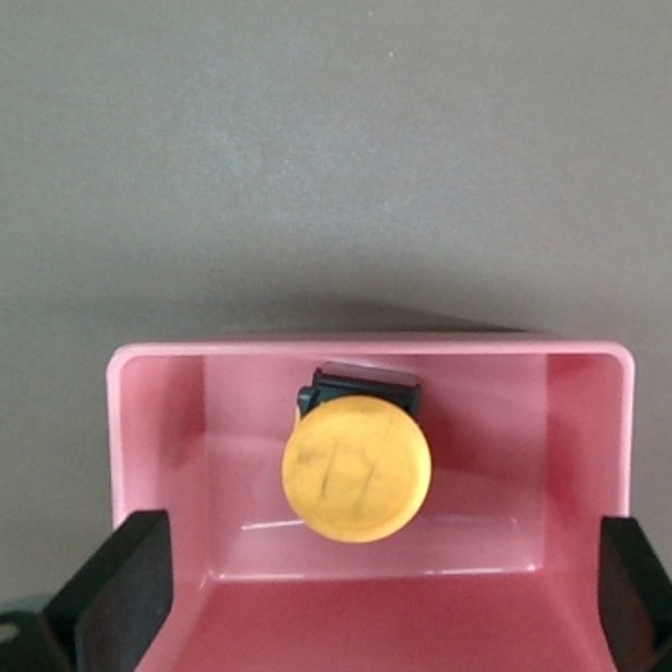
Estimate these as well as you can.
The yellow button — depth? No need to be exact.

About 19 centimeters.

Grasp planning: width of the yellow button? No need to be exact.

About 4 centimeters.

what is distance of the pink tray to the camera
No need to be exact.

About 25 centimeters.

